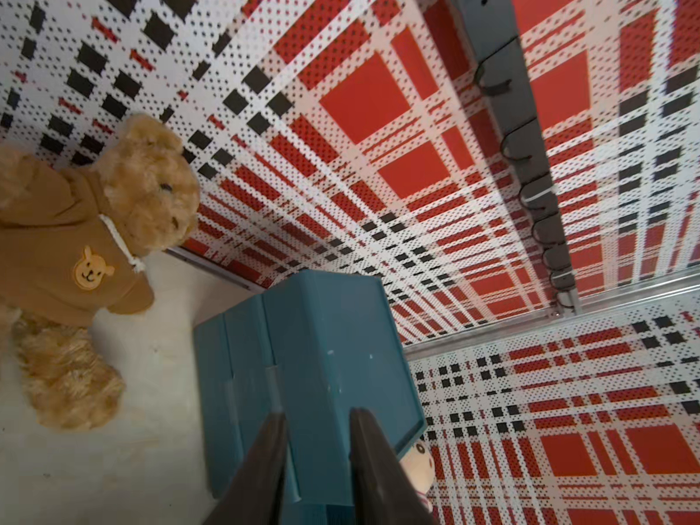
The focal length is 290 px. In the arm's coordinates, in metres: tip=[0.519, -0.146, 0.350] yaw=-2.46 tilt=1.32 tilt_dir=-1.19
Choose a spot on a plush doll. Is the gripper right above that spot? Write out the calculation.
Plush doll: pixel (43, 259)
Spot straight below the gripper: (26, 490)
Offset right in the picture: about -0.084 m (measured parallel to the ground, though from here the point appears right of the landing spot)
Offset up in the picture: about 0.138 m
Picture right, in the arm's axes = (cos(yaw), sin(yaw)) = (cos(-2.46), sin(-2.46)) = (-0.777, -0.630)
Picture up, in the arm's axes = (-sin(yaw), cos(yaw)) = (0.630, -0.777)
Move = offset right * picture right + offset up * picture up = -0.084 * (-0.777, -0.630) + 0.138 * (0.630, -0.777) = (0.152, -0.054) m
Goal = tip + move = (0.519, -0.146) + (0.152, -0.054) = (0.671, -0.200) m
Length of the move = sqrt(0.152^2 + (-0.054)^2) = 0.161 m
Lined up (within 0.02 m)? 0.161 >= 0.02, so no
